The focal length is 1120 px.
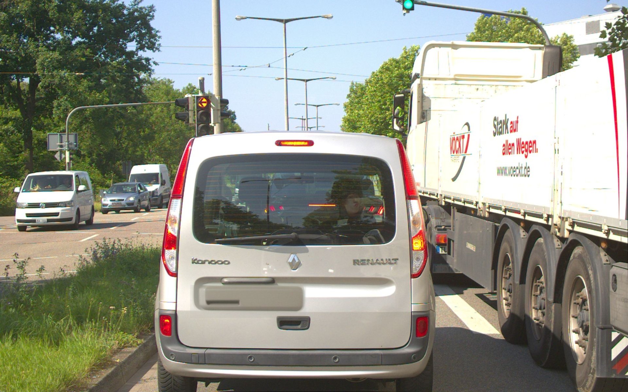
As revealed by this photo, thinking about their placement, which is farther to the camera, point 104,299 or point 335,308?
point 104,299

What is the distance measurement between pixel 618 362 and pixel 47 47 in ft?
228

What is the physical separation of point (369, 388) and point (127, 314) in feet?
12.4

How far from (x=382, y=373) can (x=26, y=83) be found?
71.2 meters

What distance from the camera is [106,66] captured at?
7398 centimetres

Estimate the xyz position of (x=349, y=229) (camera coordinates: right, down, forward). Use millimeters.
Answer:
(277, 274, 8312)

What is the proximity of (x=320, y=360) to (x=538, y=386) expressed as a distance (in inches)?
86.2

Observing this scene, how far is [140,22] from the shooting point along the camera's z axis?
75510mm

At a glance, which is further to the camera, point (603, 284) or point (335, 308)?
point (603, 284)

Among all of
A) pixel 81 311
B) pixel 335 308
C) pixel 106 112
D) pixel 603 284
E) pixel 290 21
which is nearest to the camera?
pixel 335 308

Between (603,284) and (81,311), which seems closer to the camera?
(603,284)

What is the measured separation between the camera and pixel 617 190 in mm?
6552

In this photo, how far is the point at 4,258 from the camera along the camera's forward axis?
23.5 meters

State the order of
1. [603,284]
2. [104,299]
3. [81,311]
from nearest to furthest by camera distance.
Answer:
[603,284] < [81,311] < [104,299]

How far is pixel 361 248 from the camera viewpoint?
22.0 feet

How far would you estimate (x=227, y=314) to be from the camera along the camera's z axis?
23.0 feet

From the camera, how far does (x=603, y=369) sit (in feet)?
23.2

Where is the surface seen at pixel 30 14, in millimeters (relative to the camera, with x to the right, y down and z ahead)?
(-17186, -10803, 68408)

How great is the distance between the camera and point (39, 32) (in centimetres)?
7357

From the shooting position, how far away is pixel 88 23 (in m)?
70.5

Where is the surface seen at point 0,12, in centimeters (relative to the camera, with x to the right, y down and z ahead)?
(-1908, -1093, 6873)

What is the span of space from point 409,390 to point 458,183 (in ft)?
23.5

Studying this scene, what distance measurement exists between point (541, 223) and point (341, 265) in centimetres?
270
